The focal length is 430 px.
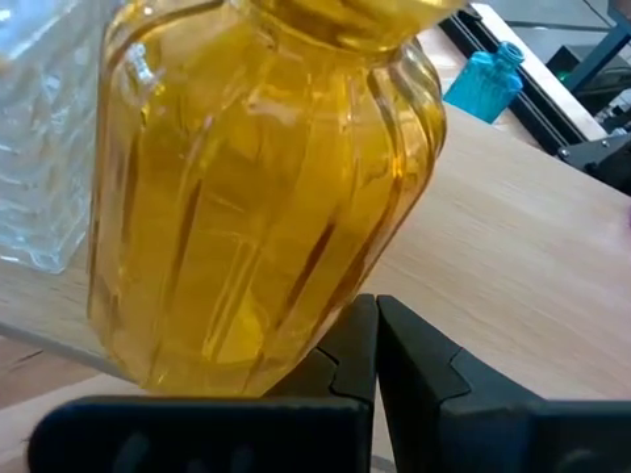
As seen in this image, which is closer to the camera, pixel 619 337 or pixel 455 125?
pixel 619 337

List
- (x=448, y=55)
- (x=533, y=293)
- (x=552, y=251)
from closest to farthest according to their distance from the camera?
1. (x=533, y=293)
2. (x=552, y=251)
3. (x=448, y=55)

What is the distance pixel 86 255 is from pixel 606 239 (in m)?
0.25

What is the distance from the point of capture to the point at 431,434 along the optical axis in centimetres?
6.1

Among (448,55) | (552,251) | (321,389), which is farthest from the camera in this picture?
(448,55)

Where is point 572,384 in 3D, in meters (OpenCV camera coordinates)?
(0.104, 0.060, 0.164)

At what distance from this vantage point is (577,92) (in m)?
1.58

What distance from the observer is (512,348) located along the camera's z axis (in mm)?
164

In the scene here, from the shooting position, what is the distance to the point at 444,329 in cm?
15.8

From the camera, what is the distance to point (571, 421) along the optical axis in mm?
33

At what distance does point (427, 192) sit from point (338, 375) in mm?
148

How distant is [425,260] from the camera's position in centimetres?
17.4

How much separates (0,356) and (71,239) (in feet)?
0.52

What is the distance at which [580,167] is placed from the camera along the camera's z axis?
50.2cm

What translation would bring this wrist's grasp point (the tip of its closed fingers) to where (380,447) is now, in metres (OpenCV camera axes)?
(0.003, 0.044, 0.018)

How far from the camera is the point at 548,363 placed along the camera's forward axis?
16.6cm

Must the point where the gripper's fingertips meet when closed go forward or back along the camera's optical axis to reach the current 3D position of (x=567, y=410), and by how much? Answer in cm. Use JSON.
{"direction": "back", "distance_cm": 7.5}

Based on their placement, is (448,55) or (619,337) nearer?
(619,337)

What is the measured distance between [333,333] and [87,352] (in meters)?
0.07

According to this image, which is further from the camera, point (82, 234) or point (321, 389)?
point (82, 234)

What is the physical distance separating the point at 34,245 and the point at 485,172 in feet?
0.65

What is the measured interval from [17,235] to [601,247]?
0.25 m

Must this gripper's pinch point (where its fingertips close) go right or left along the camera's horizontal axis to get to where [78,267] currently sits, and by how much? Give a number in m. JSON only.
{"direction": "left", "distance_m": 0.086}

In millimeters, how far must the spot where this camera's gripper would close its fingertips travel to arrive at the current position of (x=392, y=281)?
55

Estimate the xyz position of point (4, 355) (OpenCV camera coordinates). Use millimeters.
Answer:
(-166, 64, 236)

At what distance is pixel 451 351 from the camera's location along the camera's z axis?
0.234 ft

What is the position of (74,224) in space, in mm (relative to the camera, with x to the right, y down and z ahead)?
(-69, -4, 126)
